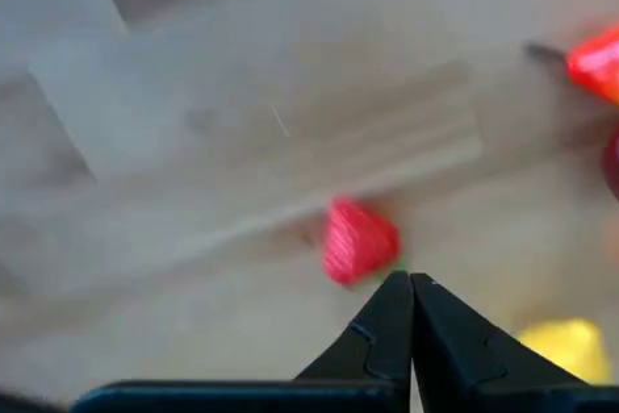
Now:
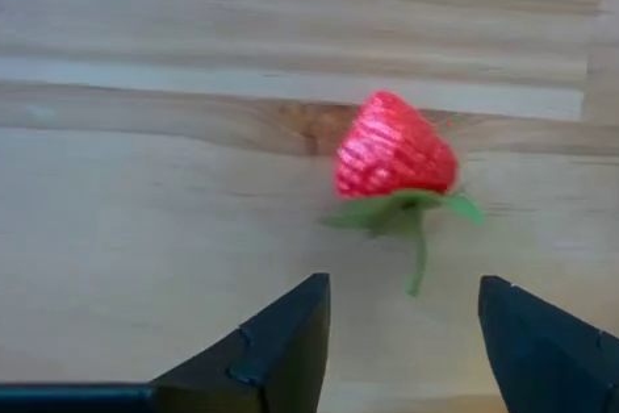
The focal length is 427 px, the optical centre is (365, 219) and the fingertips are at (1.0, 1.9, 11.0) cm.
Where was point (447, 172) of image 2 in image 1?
[392, 244]
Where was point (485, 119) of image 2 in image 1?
[415, 183]
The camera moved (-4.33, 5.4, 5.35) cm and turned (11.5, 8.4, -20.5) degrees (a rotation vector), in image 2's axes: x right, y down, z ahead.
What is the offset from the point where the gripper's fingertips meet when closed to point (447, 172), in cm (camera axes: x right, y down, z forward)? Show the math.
Same point in image 1: (392, 244)
Lens distortion: small
Corrected for the turn = (392, 244) rotated by (-11.5, -8.4, 20.5) degrees = (304, 328)
Disparity in y = 328 - 172 = 156 px
Pixels from centre = 328 - 219 = 109 px
Depth = (focal length * move down - pixels from centre * move ahead) / disparity = (427 * 5.4 - 109 * 5.35) / 156 = (2305.8 - 583.15) / 156 = 1722.65 / 156 = 11.0 cm
Right of the camera = (x - centre x) * depth / focal length = (447 - 365) * 11.0 / 427 = 2.1 cm
Down from the camera = (y - centre y) * depth / focal length = (172 - 219) * 11.0 / 427 = -1.2 cm
Offset = (right, down, depth) - fingertips = (2.1, -1.2, 11.0) - (1.0, 1.9, 11.0) = (1.1, -3.1, 0.0) cm
Between the fingers? no
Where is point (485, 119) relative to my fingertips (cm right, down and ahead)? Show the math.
Same point in image 1: (415, 183)
Lens distortion: small
Corrected for the turn = (415, 183) rotated by (-11.5, -8.4, 20.5) degrees = (348, 276)
Disparity in y = 276 - 119 = 157 px
Pixels from centre = 276 - 219 = 57 px
Depth = (focal length * move down - pixels from centre * move ahead) / disparity = (427 * 5.4 - 57 * 5.35) / 157 = (2305.8 - 304.95) / 157 = 2000.85 / 157 = 12.7 cm
Right of the camera = (x - centre x) * depth / focal length = (485 - 365) * 12.7 / 427 = 3.6 cm
Down from the camera = (y - centre y) * depth / focal length = (119 - 219) * 12.7 / 427 = -3.0 cm
Offset = (right, down, depth) - fingertips = (3.6, -3.0, 12.7) - (1.0, 1.9, 11.0) = (2.6, -4.9, 1.7) cm
Between the fingers? no
